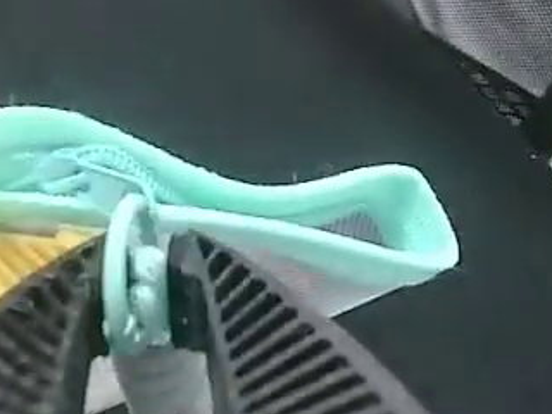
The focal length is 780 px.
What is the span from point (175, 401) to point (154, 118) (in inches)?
12.10

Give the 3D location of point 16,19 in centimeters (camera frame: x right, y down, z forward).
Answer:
(-15.6, -11.2, 45.2)

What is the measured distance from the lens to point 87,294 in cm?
11.6

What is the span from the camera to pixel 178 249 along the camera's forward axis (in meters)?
0.130

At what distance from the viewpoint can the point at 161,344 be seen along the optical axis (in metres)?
0.136

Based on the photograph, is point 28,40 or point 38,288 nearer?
point 38,288

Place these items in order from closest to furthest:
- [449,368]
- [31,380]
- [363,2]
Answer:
[31,380] < [449,368] < [363,2]

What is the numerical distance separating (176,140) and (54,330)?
34.0cm

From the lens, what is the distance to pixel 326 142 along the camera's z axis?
0.477 m

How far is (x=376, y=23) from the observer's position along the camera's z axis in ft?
1.853

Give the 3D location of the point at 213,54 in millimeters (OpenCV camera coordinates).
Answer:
(-40, -97, 490)

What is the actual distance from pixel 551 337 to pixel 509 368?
0.038 meters

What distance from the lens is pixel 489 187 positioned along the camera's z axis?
50.3cm

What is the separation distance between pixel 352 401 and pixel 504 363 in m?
0.356

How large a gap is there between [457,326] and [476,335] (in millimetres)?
11

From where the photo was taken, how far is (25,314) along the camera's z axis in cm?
10.5

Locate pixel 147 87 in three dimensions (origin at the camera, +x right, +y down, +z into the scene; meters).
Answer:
(-0.076, -0.071, 0.455)

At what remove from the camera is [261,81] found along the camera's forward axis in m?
0.490

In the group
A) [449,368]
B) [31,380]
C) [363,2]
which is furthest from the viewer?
[363,2]

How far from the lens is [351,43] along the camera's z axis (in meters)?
0.542

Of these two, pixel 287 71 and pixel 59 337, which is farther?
pixel 287 71

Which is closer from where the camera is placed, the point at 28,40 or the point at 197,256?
the point at 197,256
